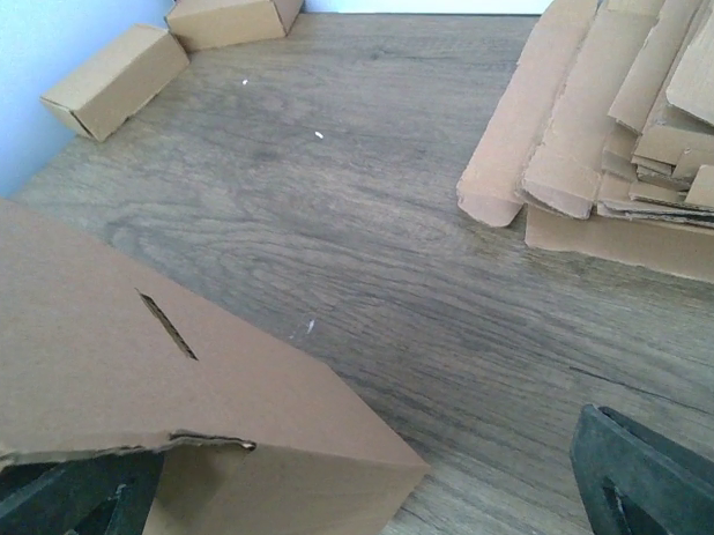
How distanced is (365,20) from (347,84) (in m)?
0.144

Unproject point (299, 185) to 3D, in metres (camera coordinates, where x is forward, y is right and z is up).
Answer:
(0.458, -0.058, 0.083)

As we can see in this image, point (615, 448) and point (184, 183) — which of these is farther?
point (184, 183)

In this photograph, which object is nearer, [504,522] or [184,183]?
[504,522]

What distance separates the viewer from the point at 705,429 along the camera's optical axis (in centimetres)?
25.2

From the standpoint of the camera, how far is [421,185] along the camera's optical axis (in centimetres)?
41.5

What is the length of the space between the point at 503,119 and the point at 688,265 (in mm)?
210

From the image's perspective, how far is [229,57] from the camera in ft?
2.141

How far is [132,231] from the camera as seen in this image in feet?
1.593

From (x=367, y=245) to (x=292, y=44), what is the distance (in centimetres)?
38.7

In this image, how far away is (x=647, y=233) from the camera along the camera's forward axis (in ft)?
1.033

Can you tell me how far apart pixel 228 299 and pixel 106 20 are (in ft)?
1.904

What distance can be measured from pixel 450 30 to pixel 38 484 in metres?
0.600

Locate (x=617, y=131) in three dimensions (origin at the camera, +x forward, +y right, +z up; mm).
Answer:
(357, 208, 109)

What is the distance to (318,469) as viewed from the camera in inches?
5.41

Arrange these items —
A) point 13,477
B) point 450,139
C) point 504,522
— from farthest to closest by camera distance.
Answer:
point 450,139 > point 504,522 > point 13,477

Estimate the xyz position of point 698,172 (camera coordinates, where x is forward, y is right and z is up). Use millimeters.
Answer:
(279, 214, 59)

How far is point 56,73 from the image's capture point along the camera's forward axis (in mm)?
657

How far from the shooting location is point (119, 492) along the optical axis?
8.1 cm

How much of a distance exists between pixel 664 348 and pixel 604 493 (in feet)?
0.819

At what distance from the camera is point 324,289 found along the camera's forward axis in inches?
14.84

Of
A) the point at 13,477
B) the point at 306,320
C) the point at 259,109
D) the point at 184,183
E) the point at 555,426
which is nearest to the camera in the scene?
the point at 13,477

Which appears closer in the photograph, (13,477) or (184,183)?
(13,477)
